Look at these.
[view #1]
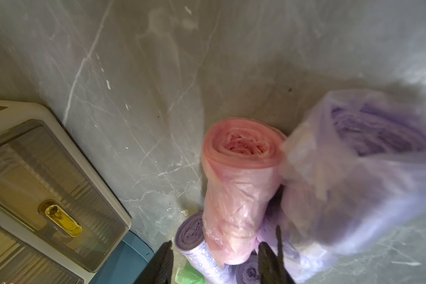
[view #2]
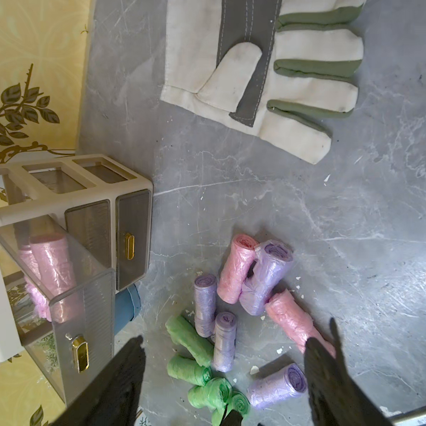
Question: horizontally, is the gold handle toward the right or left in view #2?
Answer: left

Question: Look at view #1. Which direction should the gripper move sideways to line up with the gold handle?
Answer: left

